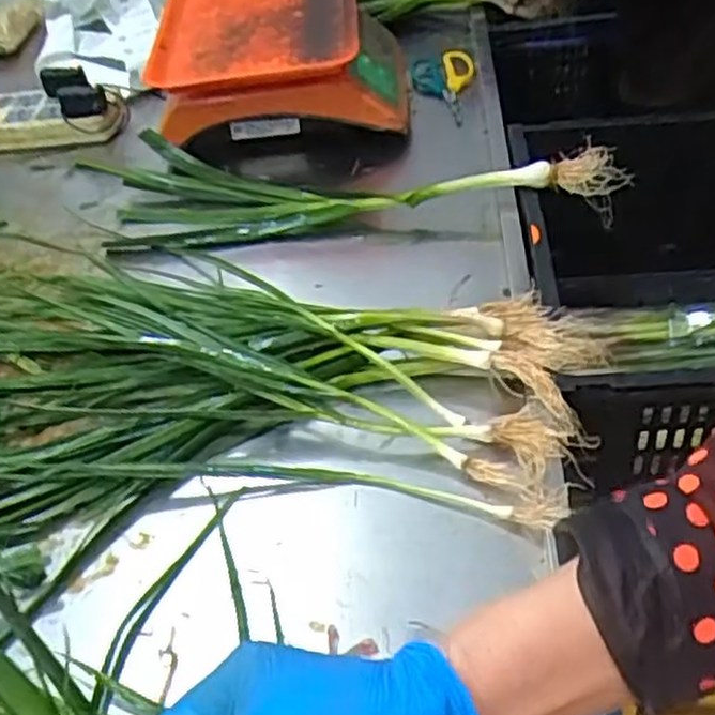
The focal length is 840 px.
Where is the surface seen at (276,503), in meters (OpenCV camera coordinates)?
(-0.062, 0.112, 0.652)

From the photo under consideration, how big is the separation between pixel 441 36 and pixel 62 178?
20.75 inches

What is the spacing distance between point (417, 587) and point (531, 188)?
43.6 centimetres

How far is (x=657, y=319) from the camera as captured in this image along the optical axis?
0.894m

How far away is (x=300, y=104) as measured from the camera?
3.023ft

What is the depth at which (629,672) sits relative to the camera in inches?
12.52

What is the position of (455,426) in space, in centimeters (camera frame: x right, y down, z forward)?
(7.7, 5.4, 66.2)

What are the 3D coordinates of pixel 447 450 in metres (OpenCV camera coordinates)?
(0.069, 0.071, 0.644)

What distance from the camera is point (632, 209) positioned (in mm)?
972

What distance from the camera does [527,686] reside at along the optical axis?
0.308 metres

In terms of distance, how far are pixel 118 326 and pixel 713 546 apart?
0.516 m

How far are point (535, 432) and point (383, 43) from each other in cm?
62.3

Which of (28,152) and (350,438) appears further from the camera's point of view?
(28,152)

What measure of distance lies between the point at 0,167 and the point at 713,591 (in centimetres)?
97.5

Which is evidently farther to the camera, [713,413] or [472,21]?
[472,21]

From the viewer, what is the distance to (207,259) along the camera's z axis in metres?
0.846

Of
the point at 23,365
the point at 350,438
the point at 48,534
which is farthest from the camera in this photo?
the point at 23,365

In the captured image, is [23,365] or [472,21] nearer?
[23,365]

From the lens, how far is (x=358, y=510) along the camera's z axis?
0.633m

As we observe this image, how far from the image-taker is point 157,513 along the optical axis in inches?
26.19

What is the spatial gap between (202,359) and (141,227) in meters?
0.288

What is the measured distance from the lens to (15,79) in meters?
1.204

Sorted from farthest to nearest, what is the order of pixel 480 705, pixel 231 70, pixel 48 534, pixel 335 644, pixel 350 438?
pixel 231 70, pixel 350 438, pixel 48 534, pixel 335 644, pixel 480 705
